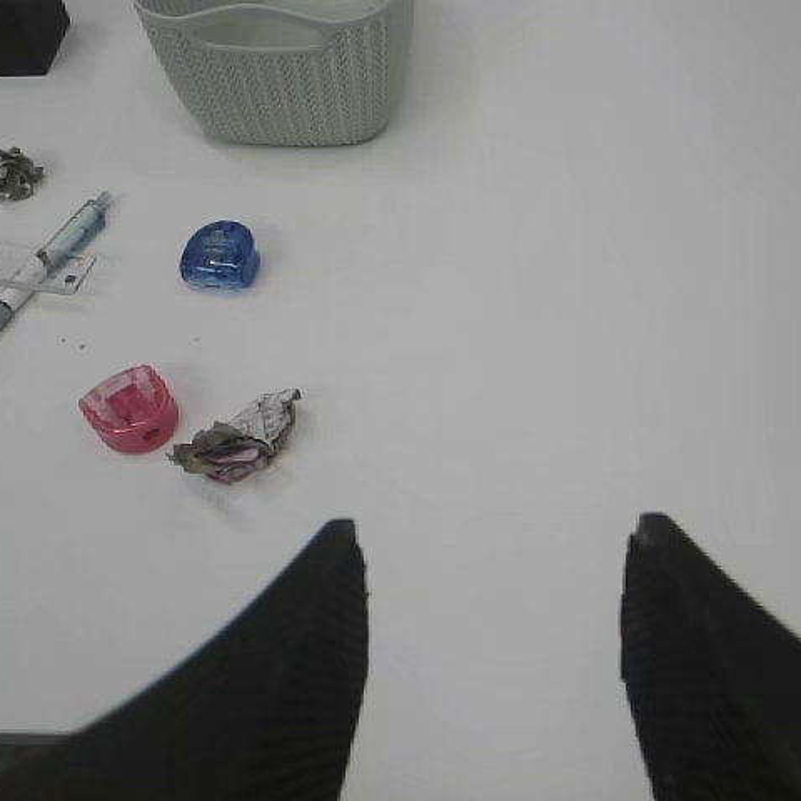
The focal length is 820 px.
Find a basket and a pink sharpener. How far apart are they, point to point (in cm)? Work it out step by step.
Basket: at (279, 75), depth ≈ 47.1 cm
Pink sharpener: at (130, 411), depth ≈ 38.4 cm
Difference in the image plane ≈ 19.3 cm
Depth difference = 47.1 - 38.4 = 8.7 cm
Total distance = √(difference in the image plane² + depth difference²) = √(19.3² + 8.7²) = 21.2 cm
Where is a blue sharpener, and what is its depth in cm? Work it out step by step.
Location: (219, 254)
Edges: (182, 255), (257, 255)
Span in pixels = 257 - 182 = 75 px
Real span ≈ 3.9 cm
Depth = focal length · real span / span in pixels = 820 · 3.9 / 75 = 42.6 cm
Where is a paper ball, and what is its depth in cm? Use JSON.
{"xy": [237, 443], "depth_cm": 36.8}
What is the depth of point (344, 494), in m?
0.379
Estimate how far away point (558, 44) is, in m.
0.608
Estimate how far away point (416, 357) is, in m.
0.429
